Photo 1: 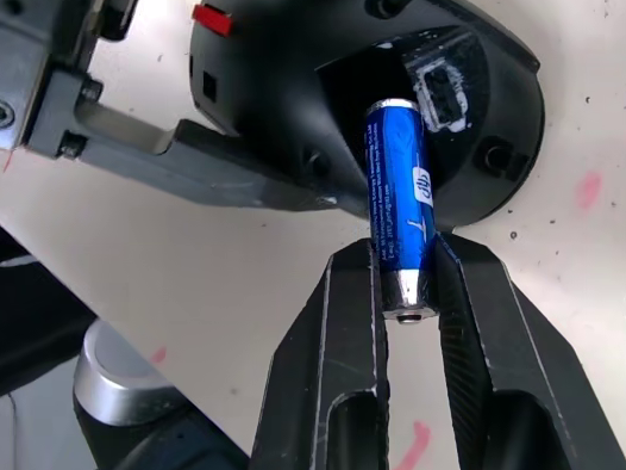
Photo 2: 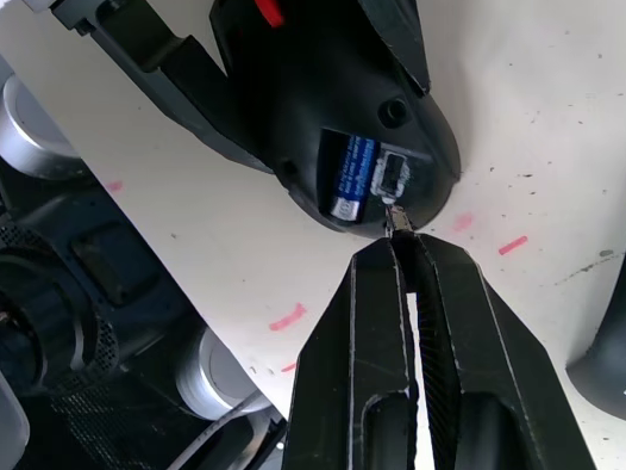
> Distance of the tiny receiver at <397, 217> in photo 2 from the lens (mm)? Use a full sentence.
The depth of the tiny receiver at <397, 217> in photo 2 is 123 millimetres.
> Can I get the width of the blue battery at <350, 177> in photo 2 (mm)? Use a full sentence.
In reality, the blue battery at <350, 177> in photo 2 is 11 millimetres wide.
